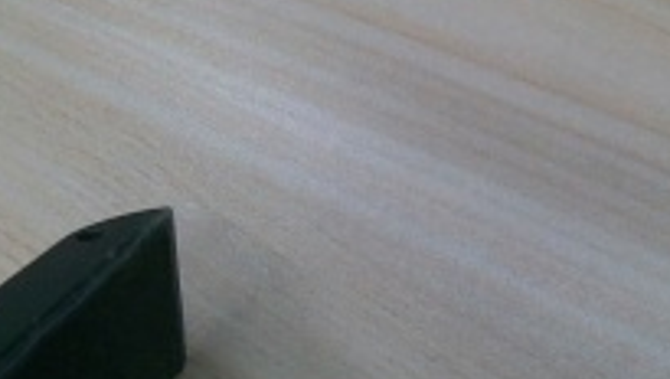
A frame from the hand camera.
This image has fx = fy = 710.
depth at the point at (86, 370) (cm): 7
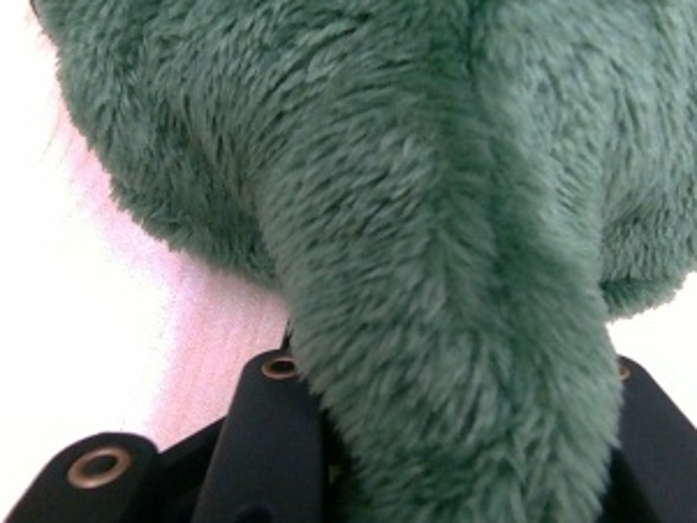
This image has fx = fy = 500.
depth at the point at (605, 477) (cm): 6
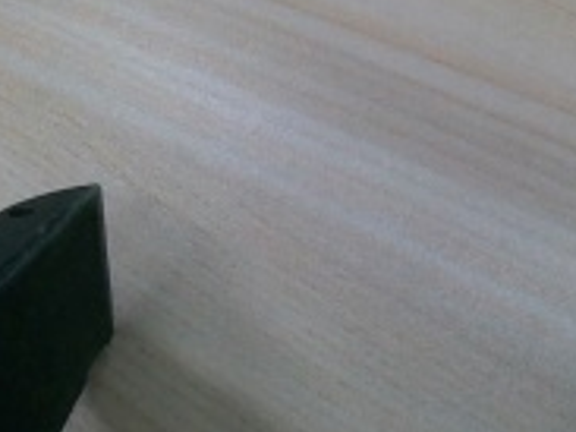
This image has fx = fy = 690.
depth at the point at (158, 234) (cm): 11
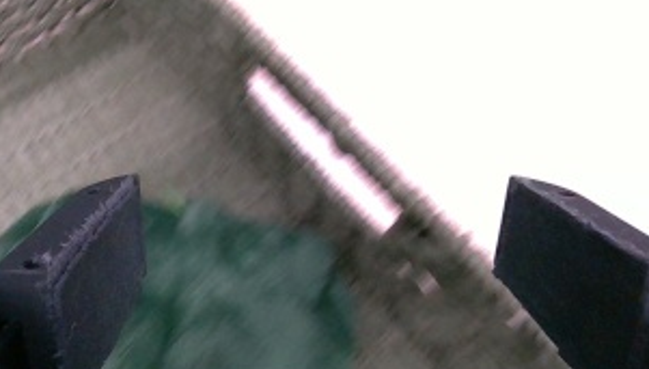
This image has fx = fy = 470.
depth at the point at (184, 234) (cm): 23
